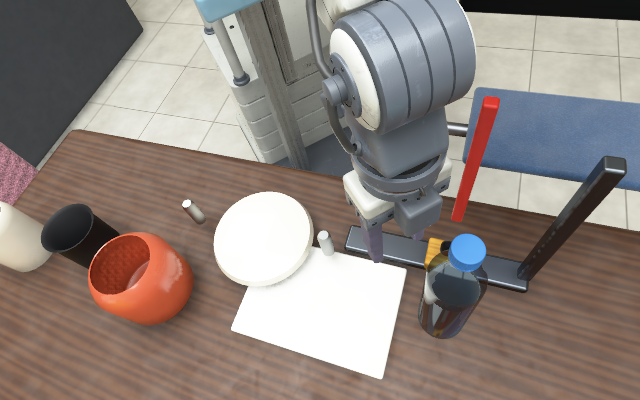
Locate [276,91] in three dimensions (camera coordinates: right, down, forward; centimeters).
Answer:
(-12.3, -30.6, 110.4)

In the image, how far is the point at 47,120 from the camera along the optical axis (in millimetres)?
2014

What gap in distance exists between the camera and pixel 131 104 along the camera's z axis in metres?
2.156

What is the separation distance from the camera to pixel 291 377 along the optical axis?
60.9cm

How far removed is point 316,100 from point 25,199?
87.7 cm

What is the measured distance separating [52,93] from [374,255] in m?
2.232

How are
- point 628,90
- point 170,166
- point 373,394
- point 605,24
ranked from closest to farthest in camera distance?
point 373,394, point 170,166, point 628,90, point 605,24

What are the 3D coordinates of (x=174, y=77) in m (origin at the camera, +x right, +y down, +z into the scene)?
(-0.825, -0.695, 2.217)

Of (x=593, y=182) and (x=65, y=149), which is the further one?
(x=65, y=149)

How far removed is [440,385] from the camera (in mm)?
571

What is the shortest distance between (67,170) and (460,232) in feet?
2.880

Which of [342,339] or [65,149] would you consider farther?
[65,149]

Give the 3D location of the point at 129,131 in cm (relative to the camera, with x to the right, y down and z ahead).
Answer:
(-99.8, -35.9, 204.8)

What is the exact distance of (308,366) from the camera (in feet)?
2.011

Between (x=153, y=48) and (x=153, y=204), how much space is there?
194.3 centimetres

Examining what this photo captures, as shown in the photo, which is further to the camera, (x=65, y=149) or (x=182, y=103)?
(x=182, y=103)

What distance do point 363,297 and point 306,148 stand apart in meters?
0.952

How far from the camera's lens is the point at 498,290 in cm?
62.7

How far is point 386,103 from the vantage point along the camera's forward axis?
0.196 metres

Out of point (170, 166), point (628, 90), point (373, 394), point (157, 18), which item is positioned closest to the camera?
point (373, 394)

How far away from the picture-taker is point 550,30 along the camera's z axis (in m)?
1.944

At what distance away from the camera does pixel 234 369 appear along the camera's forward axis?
2.061 feet

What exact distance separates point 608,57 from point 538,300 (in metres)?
1.745
